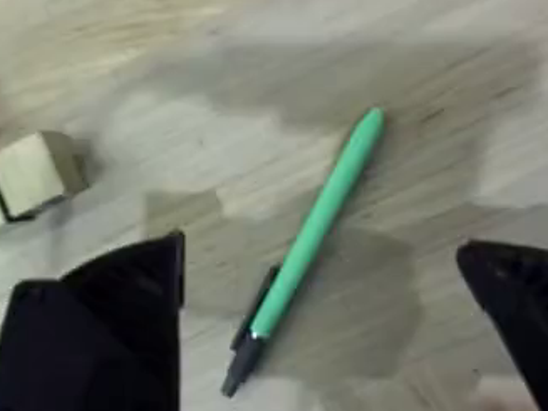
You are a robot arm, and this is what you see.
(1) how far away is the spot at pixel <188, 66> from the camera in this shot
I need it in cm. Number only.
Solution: 28.3
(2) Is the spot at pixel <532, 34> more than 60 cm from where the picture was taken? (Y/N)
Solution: N
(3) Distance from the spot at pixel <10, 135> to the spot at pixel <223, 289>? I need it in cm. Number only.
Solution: 13.0
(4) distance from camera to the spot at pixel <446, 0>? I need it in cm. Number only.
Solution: 27.7
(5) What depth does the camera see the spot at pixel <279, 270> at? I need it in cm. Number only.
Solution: 27.9
